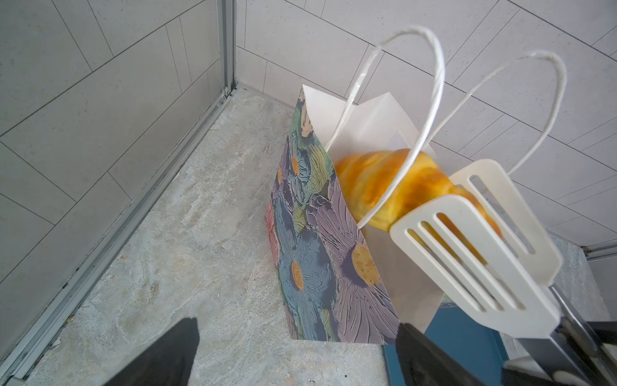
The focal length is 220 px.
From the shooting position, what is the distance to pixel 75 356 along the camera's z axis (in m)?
0.28

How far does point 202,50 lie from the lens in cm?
45.0

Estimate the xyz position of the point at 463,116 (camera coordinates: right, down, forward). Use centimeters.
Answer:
(39.7, -19.7, 51.7)

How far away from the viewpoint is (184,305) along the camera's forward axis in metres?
0.33

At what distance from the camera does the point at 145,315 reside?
0.31 meters

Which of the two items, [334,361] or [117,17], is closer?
[117,17]

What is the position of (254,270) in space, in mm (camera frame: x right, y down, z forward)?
(-76, 107, 379)

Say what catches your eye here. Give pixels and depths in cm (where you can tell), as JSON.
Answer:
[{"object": "blurred golden croissant", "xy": [377, 180]}, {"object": "floral paper bag", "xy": [313, 253], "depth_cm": 20.6}]

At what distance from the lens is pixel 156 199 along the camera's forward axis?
39.1 cm

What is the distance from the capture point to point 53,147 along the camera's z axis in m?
0.26

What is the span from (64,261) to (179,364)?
396 mm

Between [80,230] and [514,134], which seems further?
[514,134]

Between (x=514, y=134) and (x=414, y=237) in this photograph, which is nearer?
(x=414, y=237)

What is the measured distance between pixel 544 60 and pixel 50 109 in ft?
2.53

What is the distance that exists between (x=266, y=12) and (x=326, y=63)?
163mm

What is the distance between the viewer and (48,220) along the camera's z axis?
0.923ft

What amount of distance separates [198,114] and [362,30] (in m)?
0.40

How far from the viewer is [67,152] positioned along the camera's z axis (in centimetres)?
27.5
